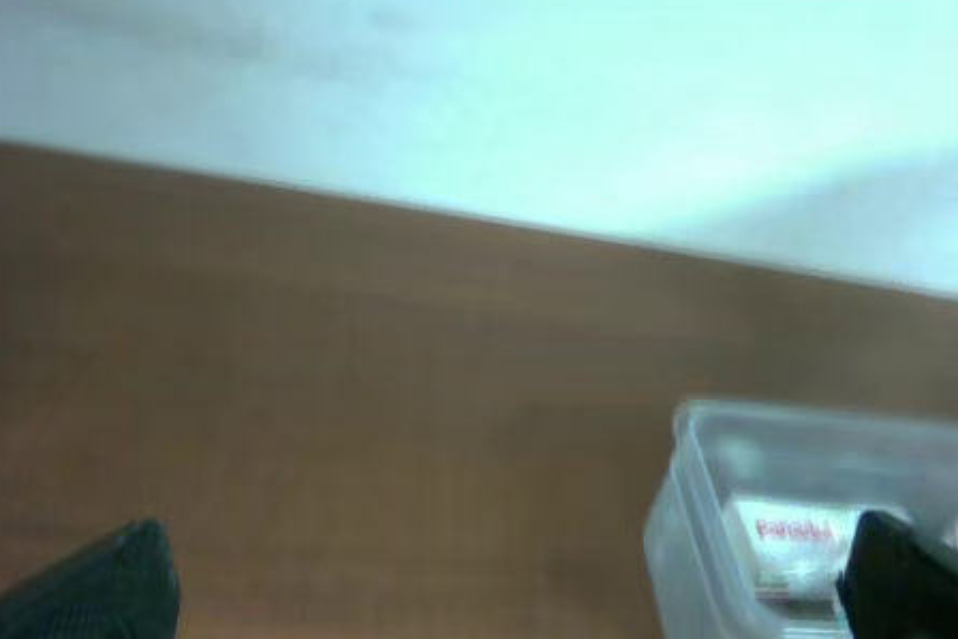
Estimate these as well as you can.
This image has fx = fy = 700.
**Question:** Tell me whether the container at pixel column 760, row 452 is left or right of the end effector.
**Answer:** right

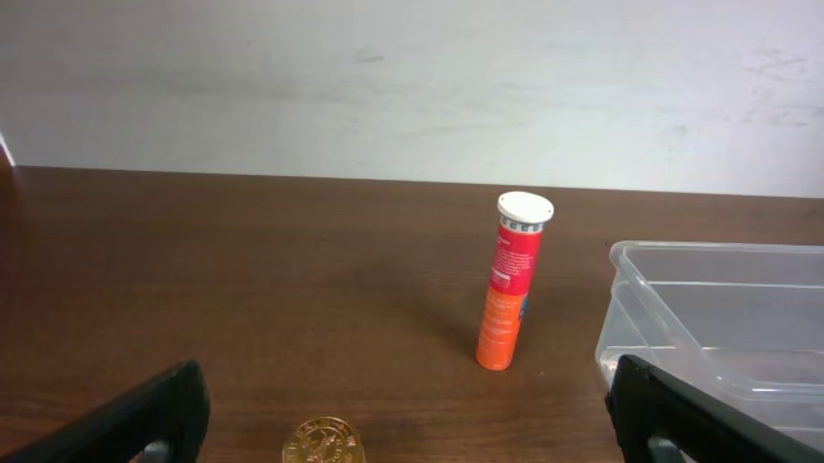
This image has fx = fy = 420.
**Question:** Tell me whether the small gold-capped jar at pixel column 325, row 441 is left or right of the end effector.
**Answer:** left

